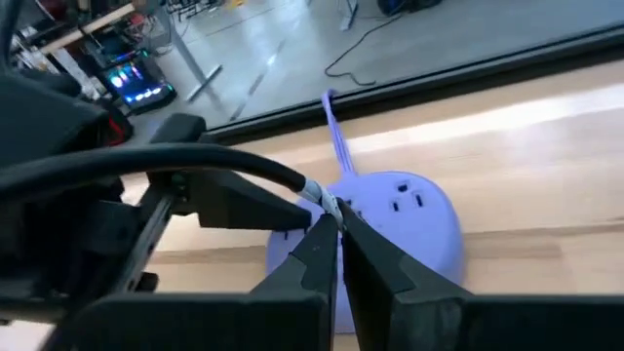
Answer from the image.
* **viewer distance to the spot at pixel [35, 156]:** 103 mm.
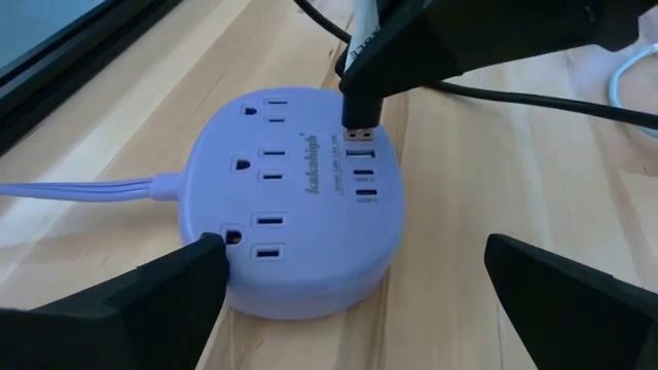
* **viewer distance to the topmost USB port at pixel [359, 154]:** 133 mm.
